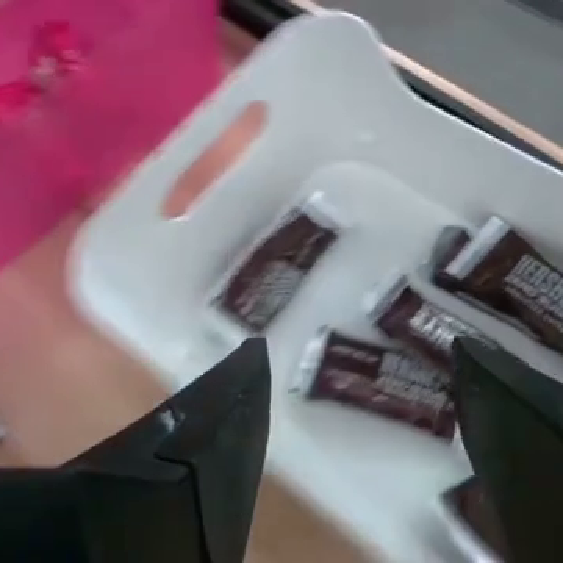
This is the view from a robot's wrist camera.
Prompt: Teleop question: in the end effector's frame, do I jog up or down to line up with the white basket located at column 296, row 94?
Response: up

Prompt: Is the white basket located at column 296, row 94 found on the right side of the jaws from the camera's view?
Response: nope

